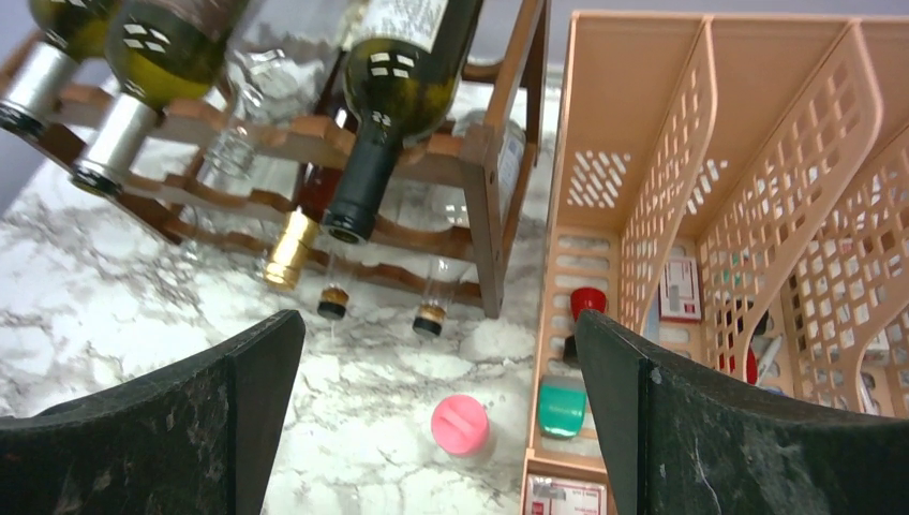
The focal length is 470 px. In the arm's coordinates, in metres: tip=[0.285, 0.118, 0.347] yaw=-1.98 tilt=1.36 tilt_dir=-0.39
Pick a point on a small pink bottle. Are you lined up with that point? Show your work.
Small pink bottle: pixel (462, 431)
Going straight down, the gripper lands at: (482, 423)
Gap right in the picture ~ -0.015 m
Gap up in the picture ~ -0.006 m
Picture right, in the arm's axes = (cos(yaw), sin(yaw)) = (cos(-1.98), sin(-1.98)) = (-0.398, -0.917)
Picture up, in the arm's axes = (-sin(yaw), cos(yaw)) = (0.917, -0.398)
Move = gap right * picture right + gap up * picture up = -0.015 * (-0.398, -0.917) + (-0.006) * (0.917, -0.398) = (0.000, 0.016) m
New position = tip + move = (0.285, 0.118) + (0.000, 0.016) = (0.285, 0.134) m
Distance to move = sqrt(0.000**2 + 0.016**2) = 0.016 m
Lined up (within 0.02 m)? 0.016 < 0.02, so yes
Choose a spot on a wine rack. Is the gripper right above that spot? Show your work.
Wine rack: pixel (452, 161)
Going straight down, the gripper lands at: (482, 423)
Gap right in the picture ~ -0.005 m
Gap up in the picture ~ 0.130 m
Picture right, in the arm's axes = (cos(yaw), sin(yaw)) = (cos(-1.98), sin(-1.98)) = (-0.398, -0.917)
Picture up, in the arm's axes = (-sin(yaw), cos(yaw)) = (0.917, -0.398)
Move = gap right * picture right + gap up * picture up = -0.005 * (-0.398, -0.917) + 0.130 * (0.917, -0.398) = (0.121, -0.047) m
New position = tip + move = (0.285, 0.118) + (0.121, -0.047) = (0.406, 0.071) m
Distance to move = sqrt(0.121**2 + (-0.047)**2) = 0.130 m
Lined up (within 0.02 m)? 0.130 >= 0.02, so no
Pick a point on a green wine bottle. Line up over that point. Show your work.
Green wine bottle: pixel (408, 53)
Going straight down, the gripper lands at: (482, 423)
Gap right in the picture ~ -0.026 m
Gap up in the picture ~ 0.184 m
Picture right, in the arm's axes = (cos(yaw), sin(yaw)) = (cos(-1.98), sin(-1.98)) = (-0.398, -0.917)
Picture up, in the arm's axes = (-sin(yaw), cos(yaw)) = (0.917, -0.398)
Move = gap right * picture right + gap up * picture up = -0.026 * (-0.398, -0.917) + 0.184 * (0.917, -0.398) = (0.179, -0.049) m
New position = tip + move = (0.285, 0.118) + (0.179, -0.049) = (0.464, 0.069) m
Distance to move = sqrt(0.179**2 + (-0.049)**2) = 0.186 m
Lined up before moving (within 0.02 m)? 0.186 >= 0.02, so no
